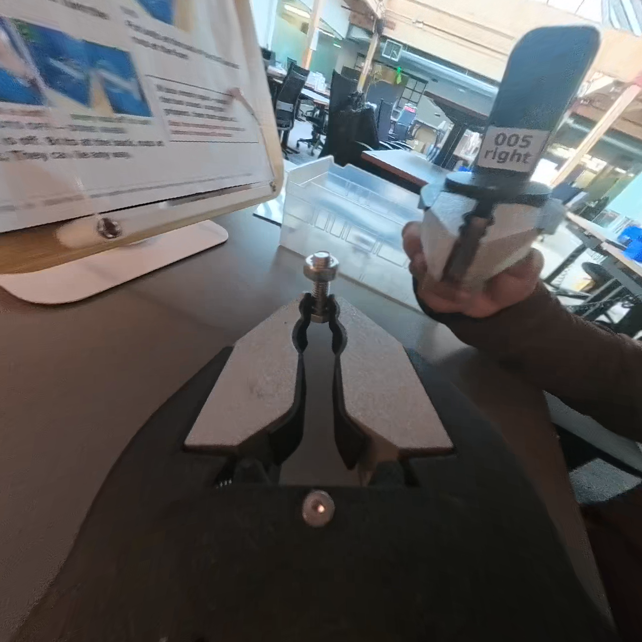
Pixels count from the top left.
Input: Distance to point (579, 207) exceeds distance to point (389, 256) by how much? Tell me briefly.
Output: Looks like 13 feet.
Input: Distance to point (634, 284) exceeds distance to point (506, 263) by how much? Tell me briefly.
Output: Looks like 5 feet.
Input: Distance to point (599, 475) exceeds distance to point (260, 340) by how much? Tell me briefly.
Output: Looks like 4 feet.
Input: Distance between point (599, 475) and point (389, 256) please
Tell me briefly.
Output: About 6 feet apart.
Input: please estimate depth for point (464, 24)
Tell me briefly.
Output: Roughly 15 feet.
